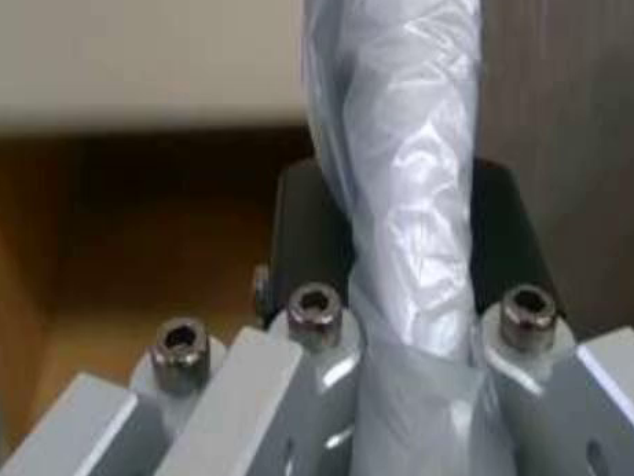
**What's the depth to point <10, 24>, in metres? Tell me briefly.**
The depth of point <10, 24> is 0.313 metres.

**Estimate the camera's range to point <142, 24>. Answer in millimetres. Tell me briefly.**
Point <142, 24> is at a depth of 318 millimetres.

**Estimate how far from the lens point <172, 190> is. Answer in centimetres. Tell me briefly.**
Point <172, 190> lies at roughly 62.4 centimetres from the camera.

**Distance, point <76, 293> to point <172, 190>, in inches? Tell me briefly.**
The 3D distance between point <76, 293> and point <172, 190> comes to 4.7 inches.

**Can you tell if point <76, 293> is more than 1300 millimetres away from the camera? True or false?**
False.

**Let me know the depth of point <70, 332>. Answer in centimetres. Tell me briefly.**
The range from the camera to point <70, 332> is 52.4 centimetres.

